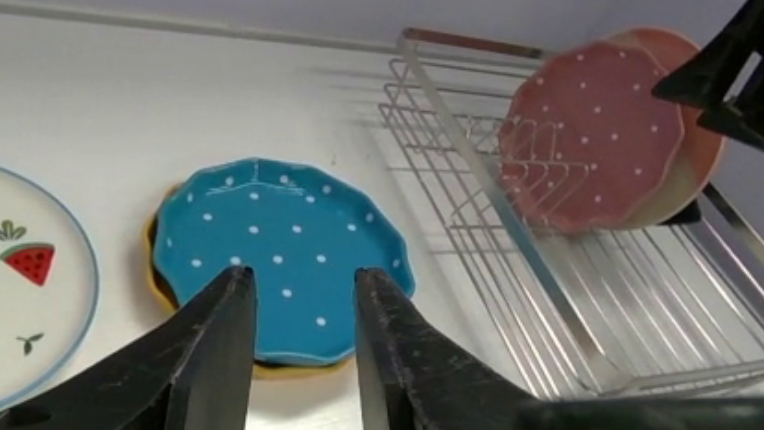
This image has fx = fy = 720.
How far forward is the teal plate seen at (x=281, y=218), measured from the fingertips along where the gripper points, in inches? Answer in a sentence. The along-axis distance from the fingertips to the teal plate seen at (x=281, y=218) works out to 10.6 inches.
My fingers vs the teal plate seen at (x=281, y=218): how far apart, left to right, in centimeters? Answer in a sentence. The left/right gap between the gripper fingers and the teal plate seen at (x=281, y=218) measures 3.2 centimeters left.
